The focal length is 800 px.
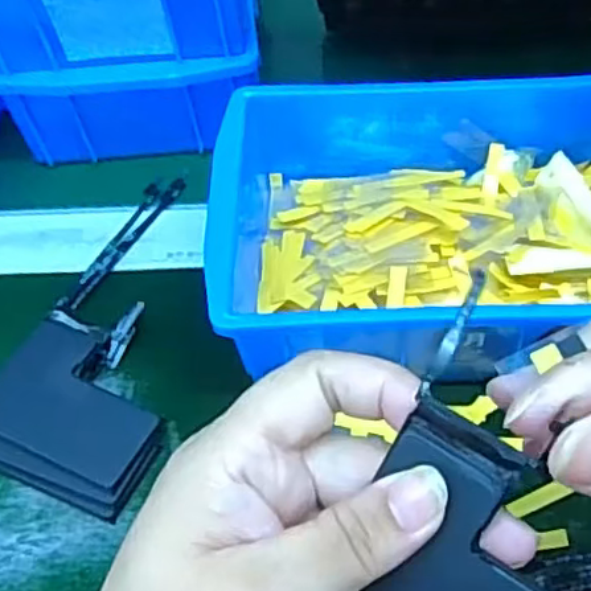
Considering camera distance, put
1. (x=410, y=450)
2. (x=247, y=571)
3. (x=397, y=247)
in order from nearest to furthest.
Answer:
(x=247, y=571) → (x=410, y=450) → (x=397, y=247)

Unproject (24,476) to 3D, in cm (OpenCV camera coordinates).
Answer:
(-11.0, 7.5, 34.2)

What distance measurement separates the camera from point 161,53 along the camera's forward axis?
398 millimetres

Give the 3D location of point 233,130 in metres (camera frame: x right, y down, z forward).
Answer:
(-0.027, -0.073, 0.368)

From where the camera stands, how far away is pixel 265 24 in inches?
22.93

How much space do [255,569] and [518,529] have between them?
0.217ft

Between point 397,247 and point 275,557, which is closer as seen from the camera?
point 275,557

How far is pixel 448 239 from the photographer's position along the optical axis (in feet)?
1.228

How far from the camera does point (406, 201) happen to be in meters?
0.379

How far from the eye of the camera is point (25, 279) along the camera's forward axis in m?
0.408

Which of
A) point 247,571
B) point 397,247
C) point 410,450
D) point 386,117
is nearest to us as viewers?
point 247,571

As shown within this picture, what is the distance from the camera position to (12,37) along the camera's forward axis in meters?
0.391

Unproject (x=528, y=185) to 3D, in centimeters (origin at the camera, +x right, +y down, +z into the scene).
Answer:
(11.6, -5.5, 39.3)

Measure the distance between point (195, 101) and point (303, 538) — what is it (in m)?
0.293

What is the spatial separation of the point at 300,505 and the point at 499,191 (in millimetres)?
239

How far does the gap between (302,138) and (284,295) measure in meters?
0.094

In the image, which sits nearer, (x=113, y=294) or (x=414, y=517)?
(x=414, y=517)

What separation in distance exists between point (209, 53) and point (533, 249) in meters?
0.179

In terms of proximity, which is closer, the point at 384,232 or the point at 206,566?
the point at 206,566

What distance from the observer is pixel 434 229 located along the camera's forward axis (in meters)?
0.373

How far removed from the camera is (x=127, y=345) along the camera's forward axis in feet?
1.236

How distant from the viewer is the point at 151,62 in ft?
1.322

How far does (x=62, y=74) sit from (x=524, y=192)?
9.05 inches
